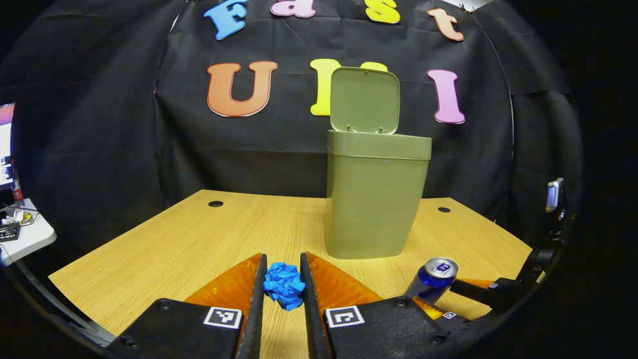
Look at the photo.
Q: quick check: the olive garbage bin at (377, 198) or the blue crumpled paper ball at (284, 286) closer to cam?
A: The blue crumpled paper ball is the nearer one.
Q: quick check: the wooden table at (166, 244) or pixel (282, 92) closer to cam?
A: The wooden table at (166, 244) is the nearer one.
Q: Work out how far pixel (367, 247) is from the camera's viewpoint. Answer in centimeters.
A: Its depth is about 38.3 cm.
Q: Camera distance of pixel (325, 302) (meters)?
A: Somewhere near 0.085 m.
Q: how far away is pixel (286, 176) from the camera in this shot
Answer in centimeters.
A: Close to 80.0 cm.
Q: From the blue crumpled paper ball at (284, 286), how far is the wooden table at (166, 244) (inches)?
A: Straight line: 15.1 in.
